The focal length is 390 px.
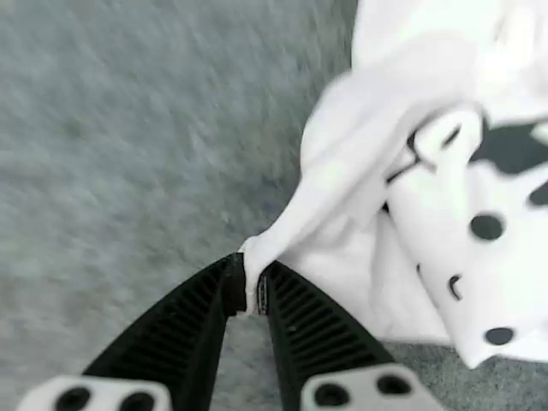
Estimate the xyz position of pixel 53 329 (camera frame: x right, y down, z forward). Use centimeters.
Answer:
(-8.4, 5.1, 15.6)

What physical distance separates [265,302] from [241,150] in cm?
6.9

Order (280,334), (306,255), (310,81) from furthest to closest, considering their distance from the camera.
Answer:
(310,81) → (306,255) → (280,334)

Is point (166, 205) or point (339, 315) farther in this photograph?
point (166, 205)

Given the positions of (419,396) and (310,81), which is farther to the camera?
(310,81)

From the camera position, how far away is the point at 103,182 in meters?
0.16

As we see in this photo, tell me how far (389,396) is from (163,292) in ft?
0.36

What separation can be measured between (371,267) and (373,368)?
0.237 feet

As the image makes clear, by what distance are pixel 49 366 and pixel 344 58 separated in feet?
0.58

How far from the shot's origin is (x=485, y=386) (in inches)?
7.42

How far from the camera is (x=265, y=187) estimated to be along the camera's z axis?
16.8 centimetres

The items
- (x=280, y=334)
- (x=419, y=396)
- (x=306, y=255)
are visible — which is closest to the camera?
(x=419, y=396)

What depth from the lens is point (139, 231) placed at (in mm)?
159

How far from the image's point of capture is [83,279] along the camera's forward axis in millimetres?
157

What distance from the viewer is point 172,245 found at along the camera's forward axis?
0.16m

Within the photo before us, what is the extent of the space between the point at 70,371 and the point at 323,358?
120mm

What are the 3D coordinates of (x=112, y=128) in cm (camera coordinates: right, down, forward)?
(-6.0, -2.9, 15.5)

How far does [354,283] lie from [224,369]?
69 mm

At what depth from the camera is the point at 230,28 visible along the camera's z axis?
0.16 m

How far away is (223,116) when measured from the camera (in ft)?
0.53

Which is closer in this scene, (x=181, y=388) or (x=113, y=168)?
(x=181, y=388)

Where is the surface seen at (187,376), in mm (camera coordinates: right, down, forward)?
(-16, 37, 82)

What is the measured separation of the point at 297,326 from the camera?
0.10 m
